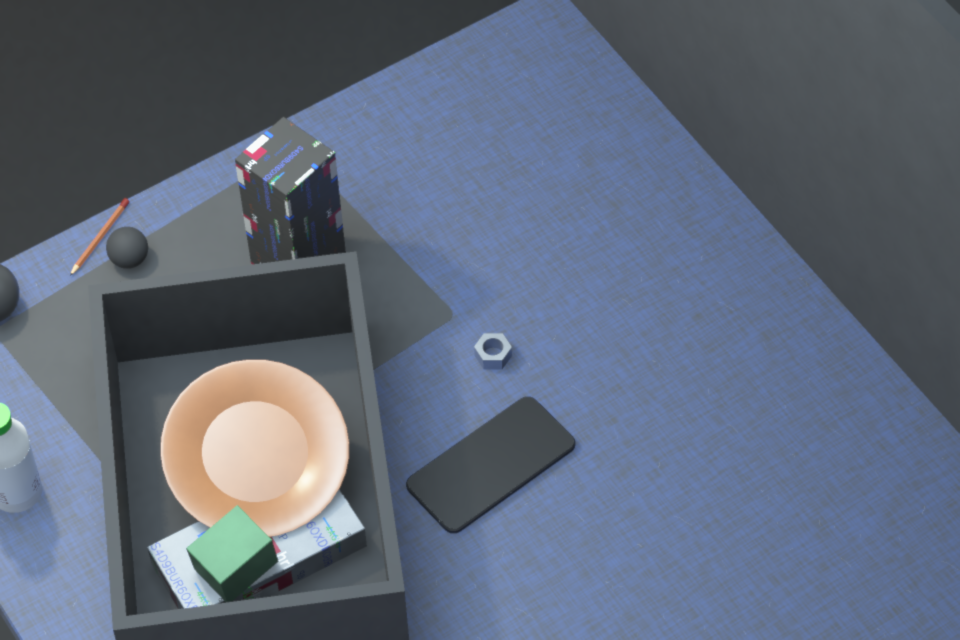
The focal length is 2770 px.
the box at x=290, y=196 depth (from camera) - 8.7 feet
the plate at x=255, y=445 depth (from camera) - 8.6 feet
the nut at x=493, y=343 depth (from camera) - 9.0 feet
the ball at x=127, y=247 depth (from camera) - 9.2 feet
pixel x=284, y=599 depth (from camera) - 8.1 feet
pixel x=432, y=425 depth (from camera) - 8.9 feet
